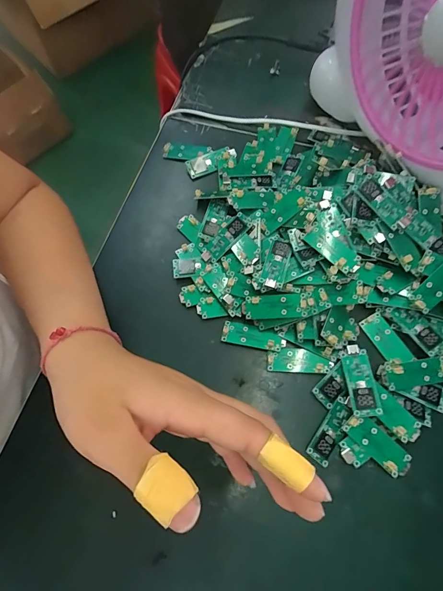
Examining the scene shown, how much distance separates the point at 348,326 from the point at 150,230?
19.5 centimetres

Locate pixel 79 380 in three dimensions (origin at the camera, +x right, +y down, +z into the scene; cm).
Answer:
(-7.1, 4.3, 17.2)

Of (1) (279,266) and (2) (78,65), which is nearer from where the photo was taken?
(1) (279,266)

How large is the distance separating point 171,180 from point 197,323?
15.4 centimetres

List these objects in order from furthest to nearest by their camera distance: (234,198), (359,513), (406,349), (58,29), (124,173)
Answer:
(124,173) → (58,29) → (234,198) → (406,349) → (359,513)

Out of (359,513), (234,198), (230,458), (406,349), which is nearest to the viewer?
(230,458)

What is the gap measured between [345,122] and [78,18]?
4.463ft

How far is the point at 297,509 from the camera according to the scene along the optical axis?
0.17m

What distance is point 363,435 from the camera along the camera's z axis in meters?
0.24

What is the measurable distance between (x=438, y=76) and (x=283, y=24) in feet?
1.14

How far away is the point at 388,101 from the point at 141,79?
121.9 cm

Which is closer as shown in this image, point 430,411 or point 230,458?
point 230,458

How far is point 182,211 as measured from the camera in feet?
1.08

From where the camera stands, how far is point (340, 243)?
0.884 feet

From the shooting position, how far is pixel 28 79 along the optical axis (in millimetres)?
1118

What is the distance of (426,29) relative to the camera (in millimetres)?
225

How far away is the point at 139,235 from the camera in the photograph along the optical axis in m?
0.32

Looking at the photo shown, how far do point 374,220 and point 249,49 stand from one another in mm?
272

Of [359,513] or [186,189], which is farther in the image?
[186,189]

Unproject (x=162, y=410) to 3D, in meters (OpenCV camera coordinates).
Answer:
(-0.028, 0.053, 0.160)

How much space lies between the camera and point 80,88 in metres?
1.45

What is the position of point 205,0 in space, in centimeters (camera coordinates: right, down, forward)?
(-2.6, -48.0, 55.9)

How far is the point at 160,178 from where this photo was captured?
0.35 metres
